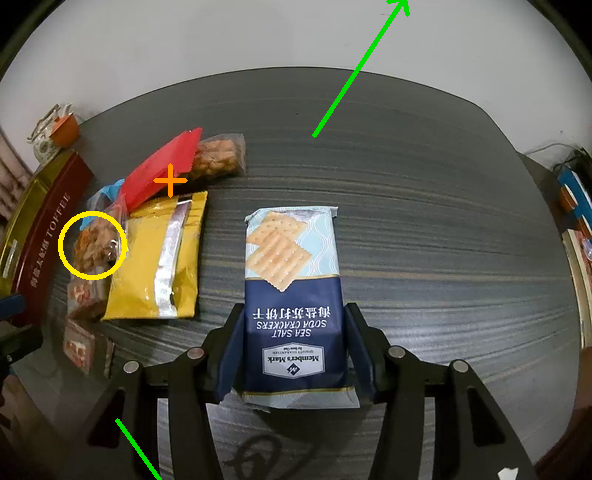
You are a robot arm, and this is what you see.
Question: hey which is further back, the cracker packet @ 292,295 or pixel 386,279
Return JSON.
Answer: {"estimate": "pixel 386,279"}

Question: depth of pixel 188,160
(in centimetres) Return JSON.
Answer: {"estimate_cm": 14.7}

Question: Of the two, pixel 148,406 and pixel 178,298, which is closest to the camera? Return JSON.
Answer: {"estimate": "pixel 148,406"}

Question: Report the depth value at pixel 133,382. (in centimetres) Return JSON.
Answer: {"estimate_cm": 5.3}

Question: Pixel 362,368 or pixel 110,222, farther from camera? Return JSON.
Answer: {"estimate": "pixel 110,222"}

